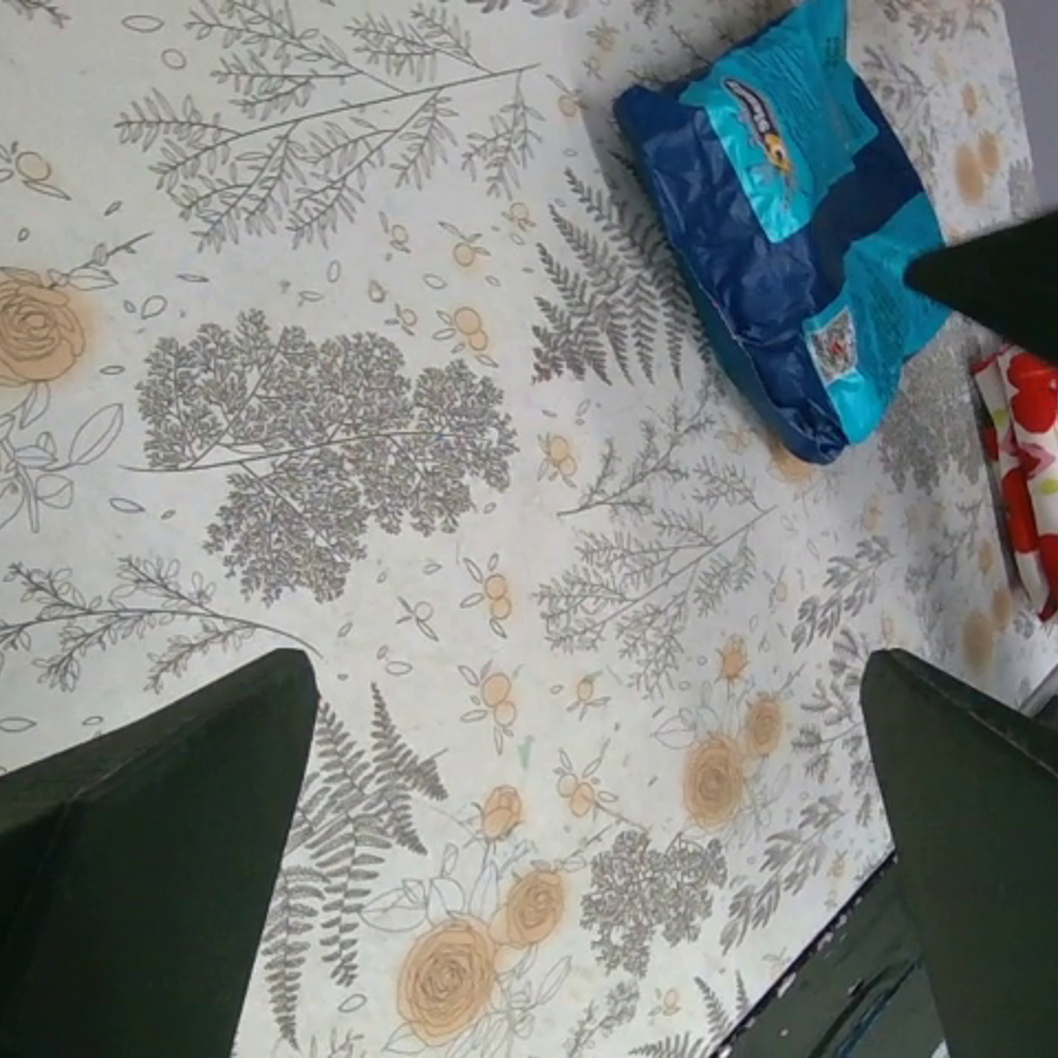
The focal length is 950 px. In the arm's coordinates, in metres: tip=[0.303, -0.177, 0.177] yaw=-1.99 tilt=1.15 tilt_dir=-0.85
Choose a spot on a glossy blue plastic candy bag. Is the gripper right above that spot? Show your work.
Glossy blue plastic candy bag: pixel (774, 164)
Spot straight below the gripper: (199, 647)
Error right in the image ≈ 0.199 m
Error up in the image ≈ 0.197 m
Image right, in the arm's axes = (cos(yaw), sin(yaw)) = (cos(-1.99), sin(-1.99)) = (-0.407, -0.913)
Image up, in the arm's axes = (-sin(yaw), cos(yaw)) = (0.913, -0.407)
Move = error right * image right + error up * image up = 0.199 * (-0.407, -0.913) + 0.197 * (0.913, -0.407) = (0.099, -0.262) m
New position = tip + move = (0.303, -0.177) + (0.099, -0.262) = (0.402, -0.439) m
Distance to move = sqrt(0.099^2 + (-0.262)^2) = 0.280 m
Lined up (within 0.02 m)? 0.280 >= 0.02, so no
